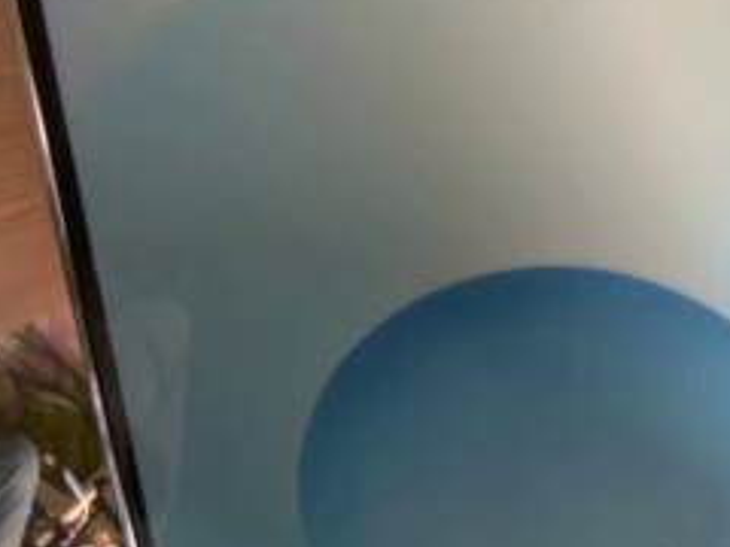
camera to the point at (640, 530) distance pls
Roughly is fine.
=> Estimated at 77 millimetres.
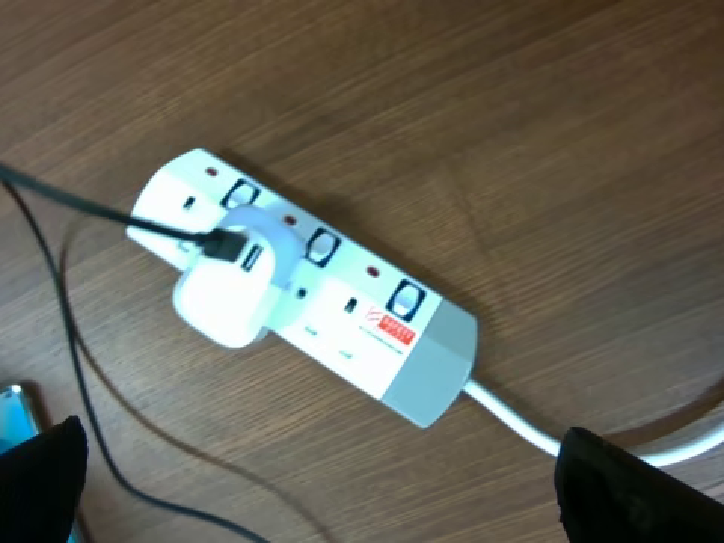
camera to the point at (516, 49) distance pls
Roughly is fine.
=> Estimated at 292 millimetres.
